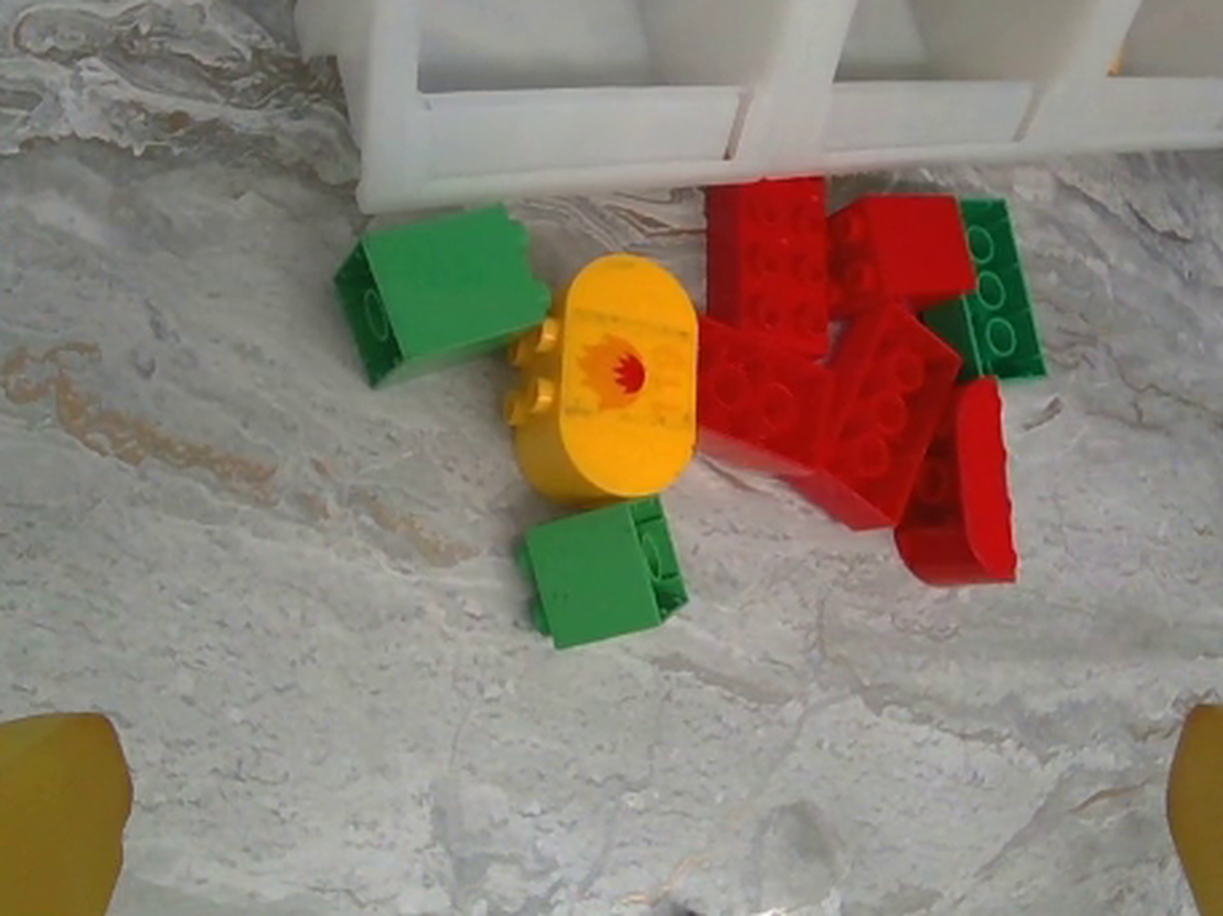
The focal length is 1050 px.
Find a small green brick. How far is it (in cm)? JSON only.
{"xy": [986, 322], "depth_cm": 33.8}
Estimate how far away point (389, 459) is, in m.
0.266
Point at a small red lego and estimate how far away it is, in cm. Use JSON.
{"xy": [956, 528], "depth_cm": 31.4}
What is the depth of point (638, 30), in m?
0.330
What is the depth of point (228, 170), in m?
0.264
